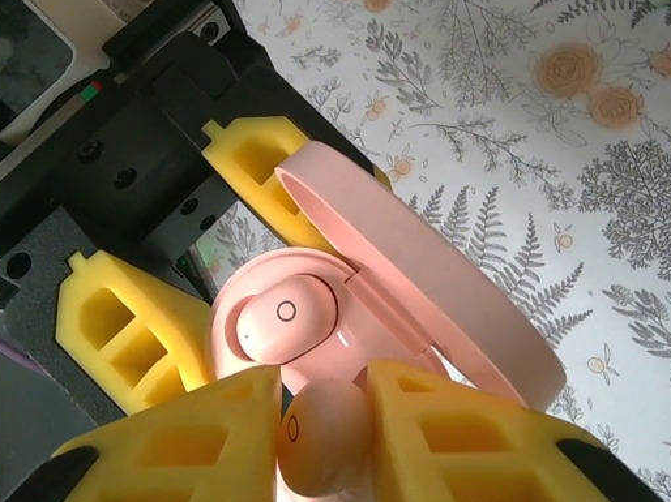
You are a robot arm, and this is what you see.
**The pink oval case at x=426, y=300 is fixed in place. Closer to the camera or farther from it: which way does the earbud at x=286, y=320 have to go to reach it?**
Closer

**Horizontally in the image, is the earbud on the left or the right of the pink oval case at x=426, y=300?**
Left

